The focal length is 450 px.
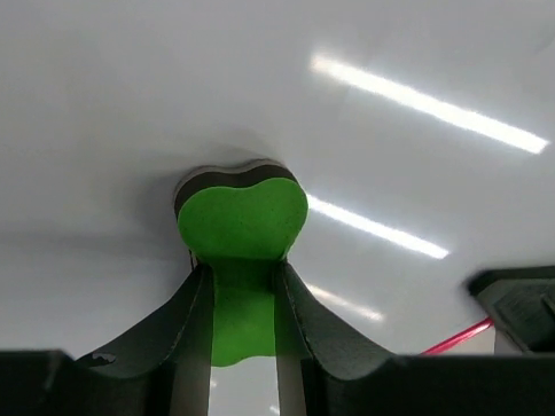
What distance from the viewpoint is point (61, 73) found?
0.115 meters

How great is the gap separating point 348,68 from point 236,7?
3.8 centimetres

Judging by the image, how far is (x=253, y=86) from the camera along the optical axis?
0.131 metres

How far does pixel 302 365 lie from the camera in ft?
0.241

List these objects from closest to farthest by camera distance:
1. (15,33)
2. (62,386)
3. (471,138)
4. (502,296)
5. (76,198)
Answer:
(62,386) → (15,33) → (76,198) → (471,138) → (502,296)

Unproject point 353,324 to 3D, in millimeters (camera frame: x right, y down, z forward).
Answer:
(32, 50, 191)

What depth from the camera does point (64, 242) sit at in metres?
0.137

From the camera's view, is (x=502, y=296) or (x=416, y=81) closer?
(x=416, y=81)

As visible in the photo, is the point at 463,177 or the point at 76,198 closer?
the point at 76,198

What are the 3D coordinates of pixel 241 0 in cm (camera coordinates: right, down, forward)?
(-1.0, -5.5, 12.0)

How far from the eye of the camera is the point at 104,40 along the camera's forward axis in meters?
0.115

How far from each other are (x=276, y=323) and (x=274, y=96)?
0.069 metres

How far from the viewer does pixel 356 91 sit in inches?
5.55

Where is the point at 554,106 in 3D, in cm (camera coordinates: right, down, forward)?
(9.8, -3.6, 16.6)

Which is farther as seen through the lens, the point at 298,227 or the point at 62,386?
the point at 298,227

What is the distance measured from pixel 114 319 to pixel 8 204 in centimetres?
5.4

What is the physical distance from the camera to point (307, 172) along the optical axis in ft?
0.492

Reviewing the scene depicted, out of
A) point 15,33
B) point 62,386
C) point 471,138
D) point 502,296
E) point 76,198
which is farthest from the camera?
point 502,296

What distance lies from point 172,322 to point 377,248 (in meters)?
0.102

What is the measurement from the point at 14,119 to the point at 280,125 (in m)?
0.075

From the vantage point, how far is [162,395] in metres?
0.059

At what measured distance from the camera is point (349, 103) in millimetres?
142

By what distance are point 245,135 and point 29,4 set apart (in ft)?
0.216
